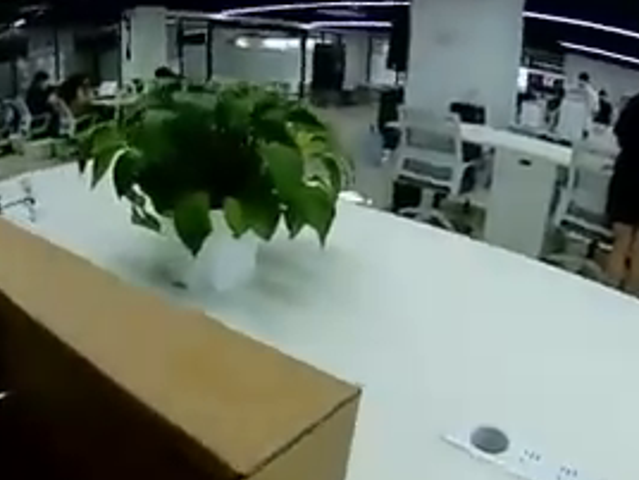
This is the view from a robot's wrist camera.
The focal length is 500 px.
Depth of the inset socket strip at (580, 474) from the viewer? about 0.398 meters
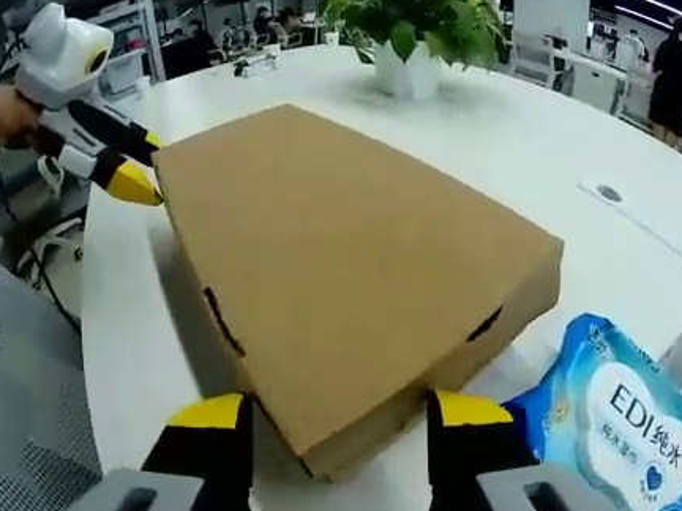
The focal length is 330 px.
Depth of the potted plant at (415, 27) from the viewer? about 0.483 meters
